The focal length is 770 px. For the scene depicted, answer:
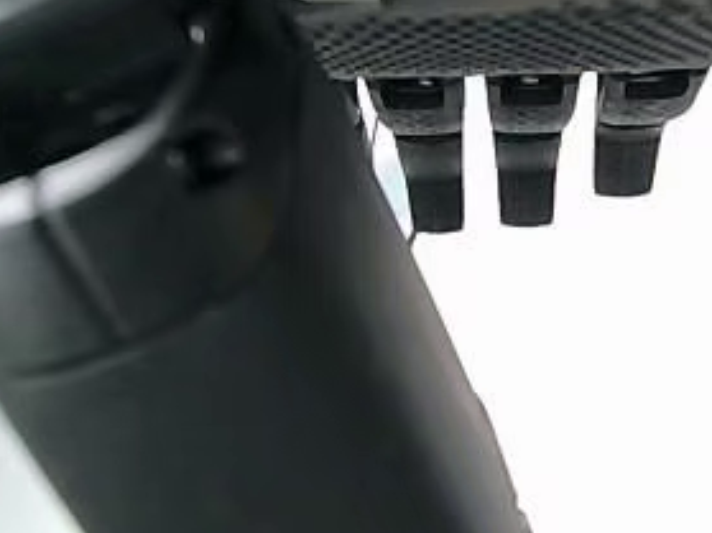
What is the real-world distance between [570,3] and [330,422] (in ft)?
0.145

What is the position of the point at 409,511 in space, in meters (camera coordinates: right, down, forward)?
(0.006, 0.025, 0.077)

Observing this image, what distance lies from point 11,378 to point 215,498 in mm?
20

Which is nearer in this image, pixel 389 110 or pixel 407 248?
pixel 407 248

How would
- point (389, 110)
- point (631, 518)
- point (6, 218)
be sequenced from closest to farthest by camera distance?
point (6, 218) → point (389, 110) → point (631, 518)

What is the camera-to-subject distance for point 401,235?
75 mm

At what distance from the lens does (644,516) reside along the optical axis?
0.776 metres

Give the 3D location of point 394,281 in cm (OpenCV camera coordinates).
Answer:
(0.4, 0.1, 7.3)

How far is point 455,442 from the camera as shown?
8.0cm

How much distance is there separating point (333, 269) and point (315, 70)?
0.056 ft

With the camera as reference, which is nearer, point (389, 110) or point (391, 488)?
point (391, 488)

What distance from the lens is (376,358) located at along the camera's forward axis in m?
0.071

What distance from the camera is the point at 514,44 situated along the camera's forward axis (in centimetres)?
8.9

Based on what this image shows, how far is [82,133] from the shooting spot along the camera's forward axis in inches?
2.43

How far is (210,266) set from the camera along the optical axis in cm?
6.2

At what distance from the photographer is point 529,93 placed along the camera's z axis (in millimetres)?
132

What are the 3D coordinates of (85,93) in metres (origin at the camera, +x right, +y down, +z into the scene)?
(-0.020, -0.013, 0.061)

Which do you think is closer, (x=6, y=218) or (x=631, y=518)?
(x=6, y=218)

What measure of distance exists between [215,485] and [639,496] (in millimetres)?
821

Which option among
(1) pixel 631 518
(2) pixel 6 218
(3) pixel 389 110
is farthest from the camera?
(1) pixel 631 518

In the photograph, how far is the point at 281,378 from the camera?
0.219 ft

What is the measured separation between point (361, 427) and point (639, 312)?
868 millimetres
